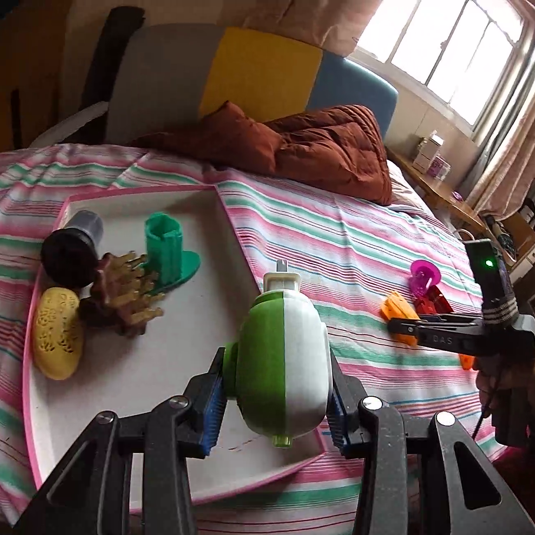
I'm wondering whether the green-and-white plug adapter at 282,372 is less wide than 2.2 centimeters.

No

